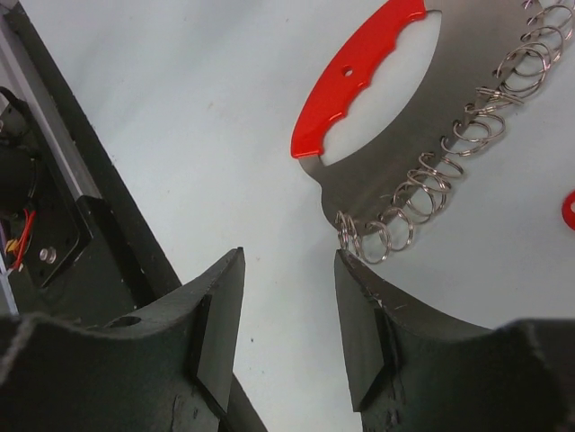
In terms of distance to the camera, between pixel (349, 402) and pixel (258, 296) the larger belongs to pixel (258, 296).
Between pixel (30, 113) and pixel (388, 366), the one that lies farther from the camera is pixel (30, 113).
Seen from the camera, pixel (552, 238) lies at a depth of 15.6 centimeters.
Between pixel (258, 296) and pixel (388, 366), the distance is 15.4 centimeters.
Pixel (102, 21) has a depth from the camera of 32.6 centimeters.
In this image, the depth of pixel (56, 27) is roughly 35.9 centimeters.
